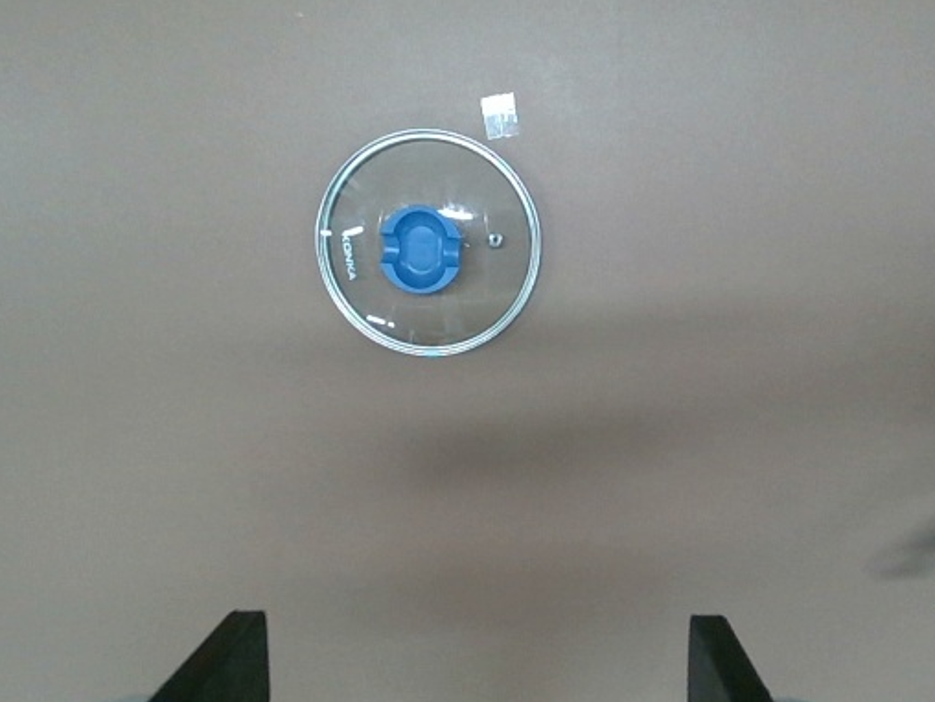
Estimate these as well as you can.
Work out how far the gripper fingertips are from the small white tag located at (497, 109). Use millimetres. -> 434 mm.
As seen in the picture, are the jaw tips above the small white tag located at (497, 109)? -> No.
